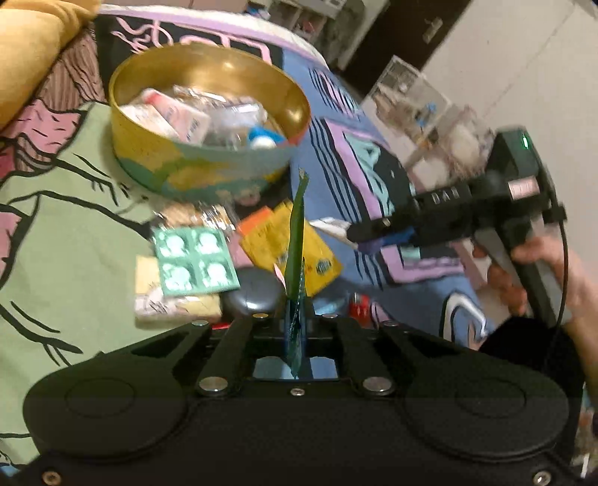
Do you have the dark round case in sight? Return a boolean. true
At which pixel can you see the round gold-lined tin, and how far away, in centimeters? (209, 123), 28.5 cm
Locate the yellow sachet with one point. (321, 254)
